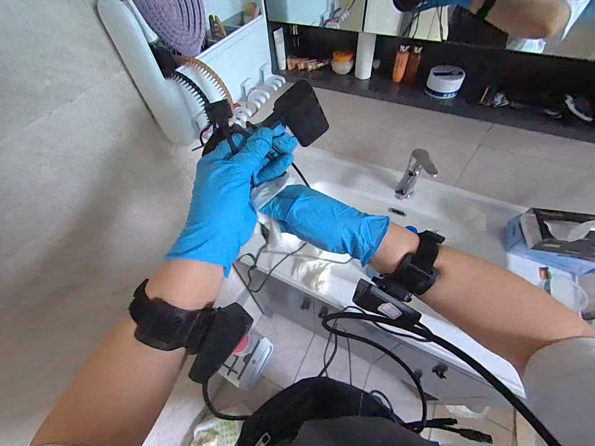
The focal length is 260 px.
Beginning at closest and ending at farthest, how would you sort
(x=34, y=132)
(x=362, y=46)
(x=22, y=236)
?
(x=34, y=132) < (x=22, y=236) < (x=362, y=46)

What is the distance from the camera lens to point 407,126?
2.488 feet

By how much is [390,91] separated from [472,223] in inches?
17.62

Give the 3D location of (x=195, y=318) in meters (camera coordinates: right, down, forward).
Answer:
(-0.093, 0.087, 0.233)

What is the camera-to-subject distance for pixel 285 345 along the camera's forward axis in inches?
53.01

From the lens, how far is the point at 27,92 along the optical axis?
12.48 inches

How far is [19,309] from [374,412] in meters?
0.585

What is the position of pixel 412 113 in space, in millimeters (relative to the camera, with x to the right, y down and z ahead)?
(327, -310, 726)

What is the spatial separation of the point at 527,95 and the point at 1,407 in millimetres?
1154

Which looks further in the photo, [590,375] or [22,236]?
[22,236]

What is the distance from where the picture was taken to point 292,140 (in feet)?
0.912

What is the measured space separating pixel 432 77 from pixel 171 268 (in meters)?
0.620

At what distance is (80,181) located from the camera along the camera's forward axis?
1.343ft

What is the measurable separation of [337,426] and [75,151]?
527 millimetres

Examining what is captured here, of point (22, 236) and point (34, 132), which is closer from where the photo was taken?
point (34, 132)

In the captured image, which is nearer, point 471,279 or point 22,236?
point 471,279

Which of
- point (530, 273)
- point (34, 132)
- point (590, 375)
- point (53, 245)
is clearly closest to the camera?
point (590, 375)

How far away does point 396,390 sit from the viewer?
1.141 m

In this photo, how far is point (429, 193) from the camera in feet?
2.737

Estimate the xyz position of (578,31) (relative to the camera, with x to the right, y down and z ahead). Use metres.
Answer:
(1.478, -1.008, 1.346)

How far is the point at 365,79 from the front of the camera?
0.637m

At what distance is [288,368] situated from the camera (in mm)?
1297

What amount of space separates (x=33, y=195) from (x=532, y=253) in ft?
3.286
